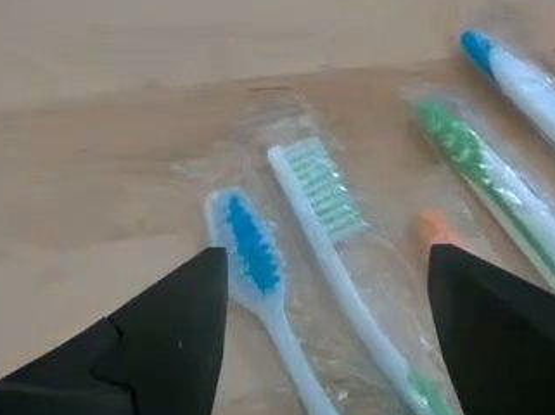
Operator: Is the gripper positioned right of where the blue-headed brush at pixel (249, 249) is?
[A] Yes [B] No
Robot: A
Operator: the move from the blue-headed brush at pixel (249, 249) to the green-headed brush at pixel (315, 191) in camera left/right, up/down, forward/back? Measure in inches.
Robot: Right 0.7 in, up 0.6 in, forward 0.6 in
